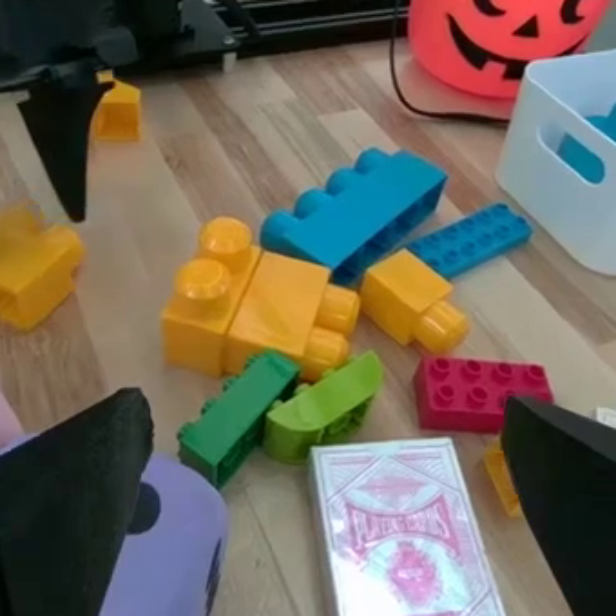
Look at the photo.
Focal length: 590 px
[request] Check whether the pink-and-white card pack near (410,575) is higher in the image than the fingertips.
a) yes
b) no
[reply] b
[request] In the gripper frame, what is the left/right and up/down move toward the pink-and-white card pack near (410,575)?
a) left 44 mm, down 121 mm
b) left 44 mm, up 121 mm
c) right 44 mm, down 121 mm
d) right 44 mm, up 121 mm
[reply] c
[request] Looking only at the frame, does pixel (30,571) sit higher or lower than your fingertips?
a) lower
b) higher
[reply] a
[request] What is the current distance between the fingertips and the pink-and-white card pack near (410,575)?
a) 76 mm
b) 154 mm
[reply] b
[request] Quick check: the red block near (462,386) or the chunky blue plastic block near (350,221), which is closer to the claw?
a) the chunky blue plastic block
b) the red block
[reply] b
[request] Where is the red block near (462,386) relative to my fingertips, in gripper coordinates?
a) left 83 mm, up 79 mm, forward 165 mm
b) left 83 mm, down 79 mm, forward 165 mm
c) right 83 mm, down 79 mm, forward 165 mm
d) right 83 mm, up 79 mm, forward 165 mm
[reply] c
